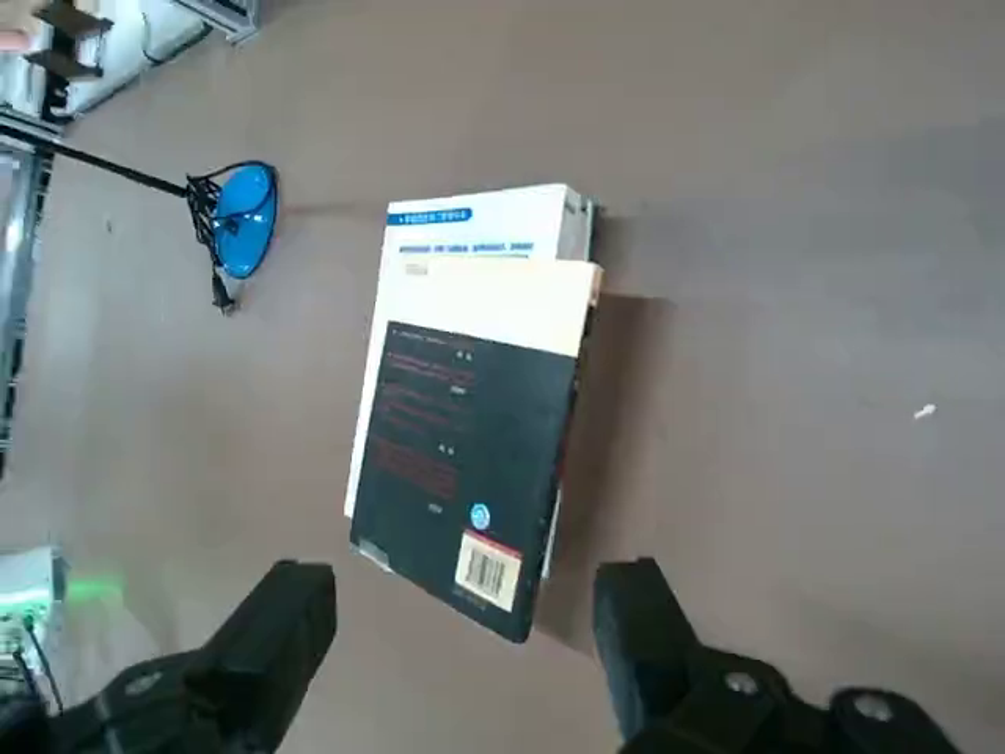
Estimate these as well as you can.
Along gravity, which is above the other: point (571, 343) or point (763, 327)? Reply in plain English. Point (571, 343) is higher.
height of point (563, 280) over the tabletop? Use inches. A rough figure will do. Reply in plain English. It's 2 inches up.
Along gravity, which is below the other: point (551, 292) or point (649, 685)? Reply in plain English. Point (551, 292) is lower.
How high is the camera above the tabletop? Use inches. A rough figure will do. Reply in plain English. The camera is at 12 inches.
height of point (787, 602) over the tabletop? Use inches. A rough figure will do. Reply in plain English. Its height is 0 inches.
